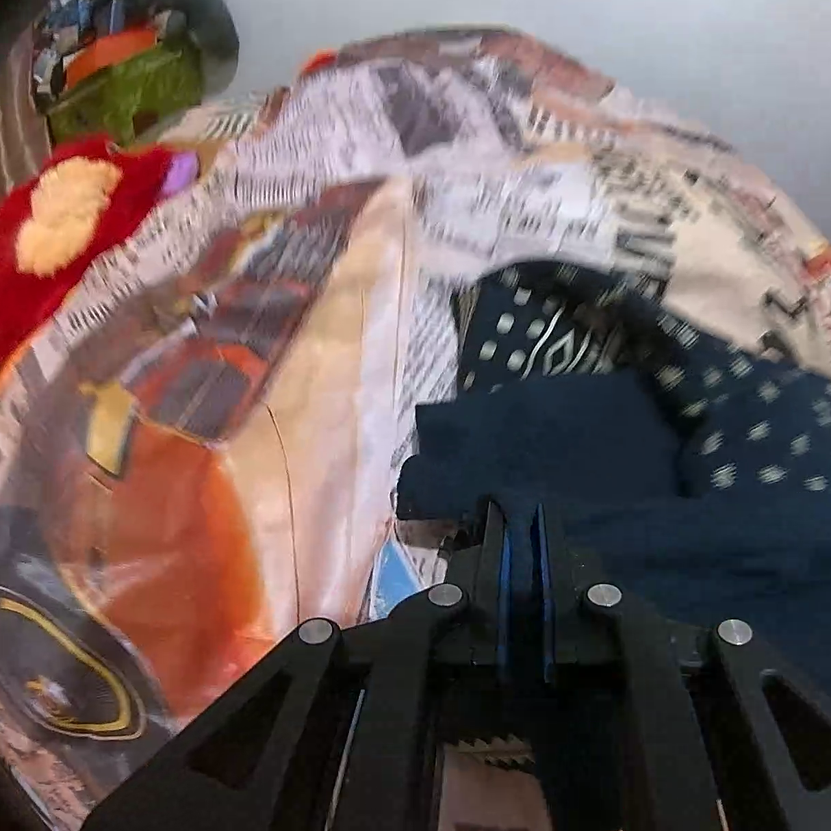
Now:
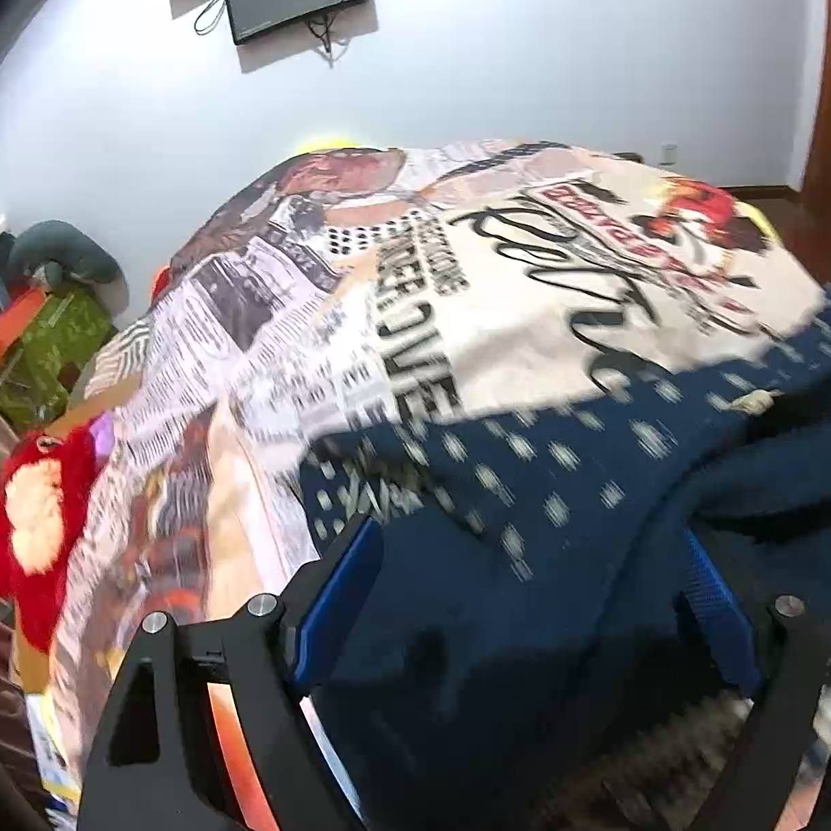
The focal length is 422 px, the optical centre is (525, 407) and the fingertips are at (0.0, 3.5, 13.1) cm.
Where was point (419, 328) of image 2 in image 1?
[652, 226]
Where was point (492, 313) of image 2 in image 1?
[717, 253]
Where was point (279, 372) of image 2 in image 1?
[497, 184]
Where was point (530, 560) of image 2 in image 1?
[736, 468]
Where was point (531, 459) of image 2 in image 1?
[743, 384]
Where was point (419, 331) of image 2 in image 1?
[653, 229]
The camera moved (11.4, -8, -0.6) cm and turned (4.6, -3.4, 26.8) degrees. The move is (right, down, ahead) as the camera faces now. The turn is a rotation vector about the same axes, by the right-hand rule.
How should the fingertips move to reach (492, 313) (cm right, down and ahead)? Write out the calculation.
Same point in image 1: (717, 253)
Lens distortion: too large to triangulate
Depth ~ 27.4 cm
Right of the camera = (x - centre x) * depth / focal length = (492 - 525) * 27.4 / 422 = -2.1 cm
Down from the camera = (y - centre y) * depth / focal length = (313 - 407) * 27.4 / 422 = -6.1 cm
From the fingertips = (right, down, depth) - fingertips = (-2.1, -6.1, 27.4) - (0.0, 3.5, 13.1) = (-2.1, -9.6, 14.3) cm
Between the fingers? no
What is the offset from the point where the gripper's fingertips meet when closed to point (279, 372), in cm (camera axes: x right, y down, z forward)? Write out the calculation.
Same point in image 1: (497, 184)
Lens distortion: too large to triangulate
Depth ~ 27.1 cm
Right of the camera ~ -18.1 cm
Down from the camera ~ -2.6 cm
From the fingertips = (right, down, depth) - fingertips = (-18.1, -2.6, 27.1) - (0.0, 3.5, 13.1) = (-18.1, -6.1, 14.0) cm
Between the fingers? no
